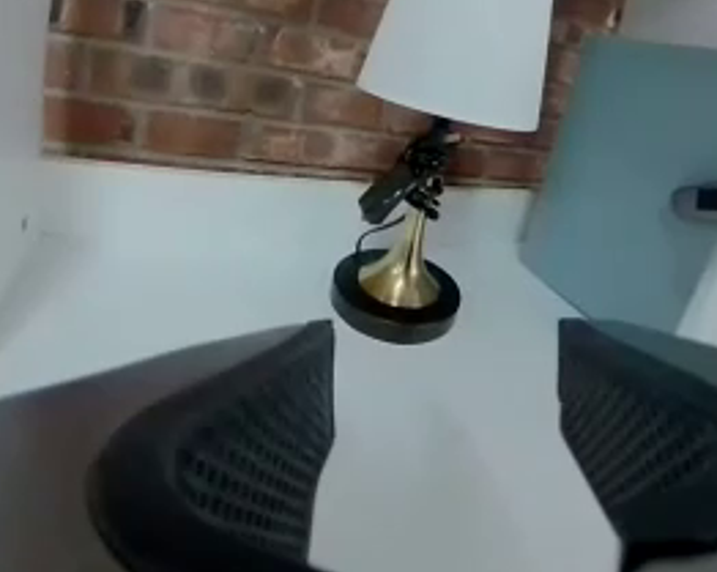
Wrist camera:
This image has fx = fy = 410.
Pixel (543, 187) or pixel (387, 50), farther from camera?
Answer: Pixel (543, 187).
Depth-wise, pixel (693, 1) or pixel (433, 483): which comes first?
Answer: Pixel (433, 483).
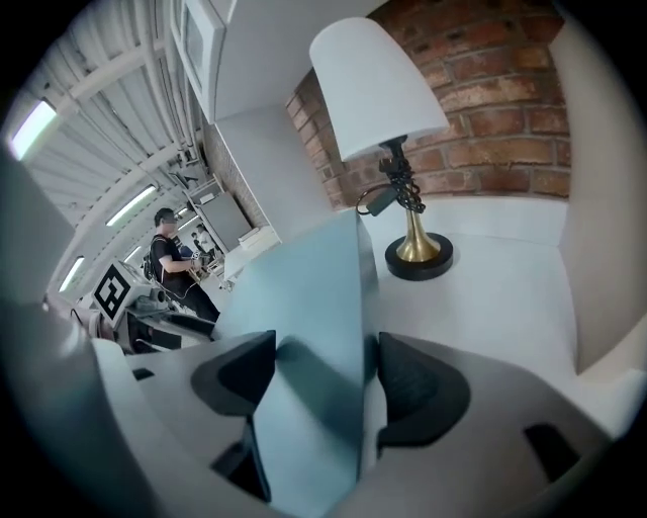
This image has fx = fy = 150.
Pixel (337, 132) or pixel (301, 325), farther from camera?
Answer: Pixel (337, 132).
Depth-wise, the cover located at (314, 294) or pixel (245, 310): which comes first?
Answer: The cover located at (314, 294).
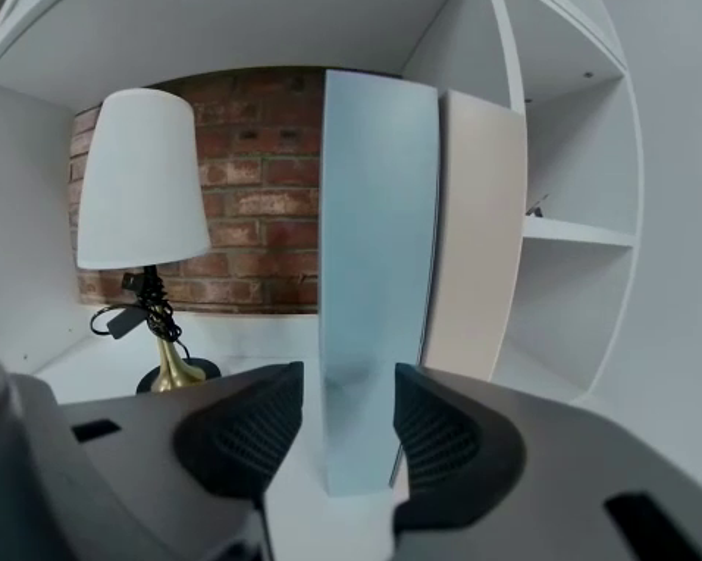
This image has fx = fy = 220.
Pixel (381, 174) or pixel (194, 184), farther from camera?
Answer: Pixel (194, 184).
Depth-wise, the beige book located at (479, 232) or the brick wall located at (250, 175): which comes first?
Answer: The beige book.
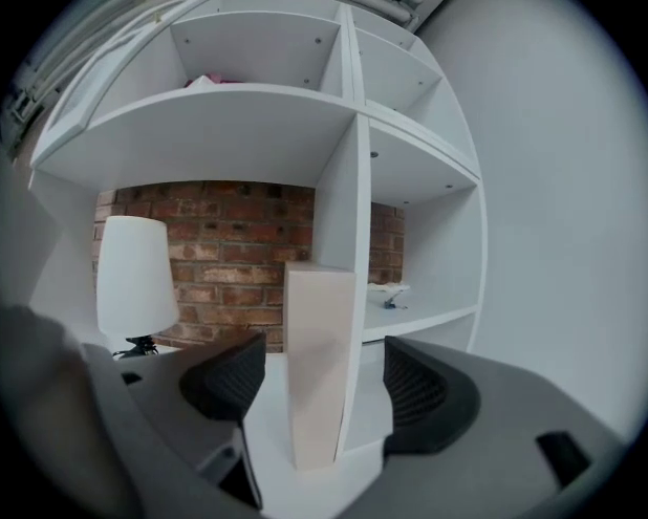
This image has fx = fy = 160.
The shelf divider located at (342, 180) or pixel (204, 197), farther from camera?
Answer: Pixel (204, 197).
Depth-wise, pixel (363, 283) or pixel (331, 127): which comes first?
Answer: Pixel (363, 283).
